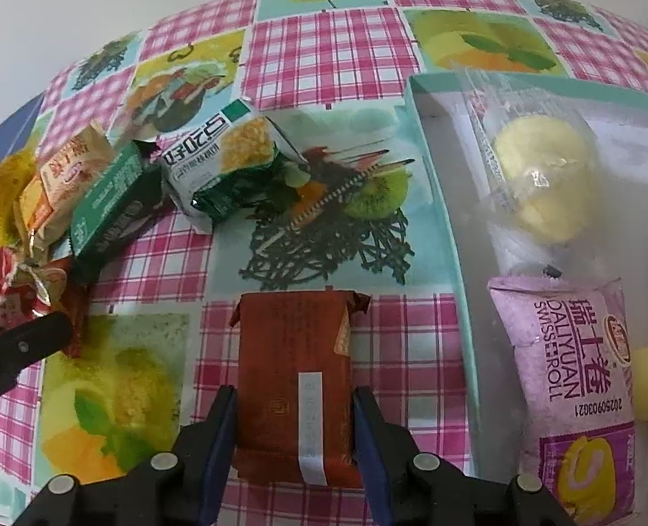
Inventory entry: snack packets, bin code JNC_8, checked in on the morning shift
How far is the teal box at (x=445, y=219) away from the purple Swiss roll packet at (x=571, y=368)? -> Approx. 6.9 centimetres
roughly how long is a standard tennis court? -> About 23.8 metres
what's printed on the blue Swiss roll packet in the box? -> The Swiss roll packet is purple, not blue, and it has Chinese characters and the words SWISS ROLL on it.
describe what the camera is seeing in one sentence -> A black gripper is positioned around a wrapped packet on a patterned tablecloth, with more snack packets to the left and an open box holding packaged snacks on the right.
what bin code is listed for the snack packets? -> The snack packets are listed under bin code JNC_8.
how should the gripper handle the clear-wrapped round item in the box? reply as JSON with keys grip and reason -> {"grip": "light, slow close", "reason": "it looks soft and the clear wrapper could slip or tear"}
